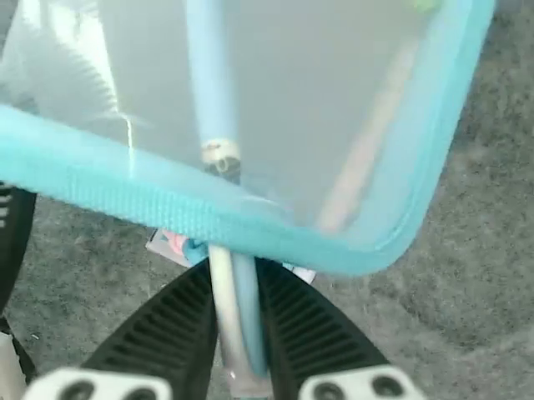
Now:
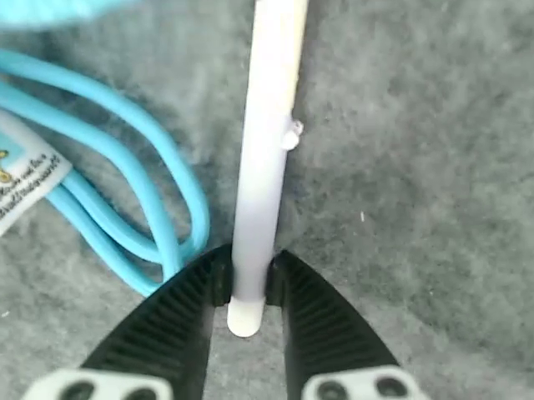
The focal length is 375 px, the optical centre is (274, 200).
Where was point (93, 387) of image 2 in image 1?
on the gripper
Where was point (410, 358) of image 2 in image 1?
[398, 334]
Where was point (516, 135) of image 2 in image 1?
[469, 215]
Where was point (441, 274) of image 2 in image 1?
[421, 286]
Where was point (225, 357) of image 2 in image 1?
hidden
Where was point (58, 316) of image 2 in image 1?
hidden
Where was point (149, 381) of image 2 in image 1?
on the gripper
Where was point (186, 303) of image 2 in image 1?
on the gripper
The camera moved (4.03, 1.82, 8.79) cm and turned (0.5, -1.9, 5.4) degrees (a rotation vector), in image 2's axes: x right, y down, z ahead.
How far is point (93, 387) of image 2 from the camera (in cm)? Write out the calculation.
Same point in image 1: it moves with the camera, so can't triangulate
Estimated depth ≈ 7.1 cm
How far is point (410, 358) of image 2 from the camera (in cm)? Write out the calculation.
Same point in image 1: (398, 334)
Lens distortion: small
With the camera's turn undone = (398, 334) rotated by (-0.5, 1.9, -5.4) degrees = (425, 326)
Disparity in y = 326 - 358 = -32 px
Pixels from centre = 326 - 200 = 126 px
Depth = (focal length * move down - pixels from centre * move ahead) / disparity = (375 * 1.82 - 126 * 8.79) / (-32) = (682.5 - 1107.54) / (-32) = -425.04 / (-32) = 13.3 cm
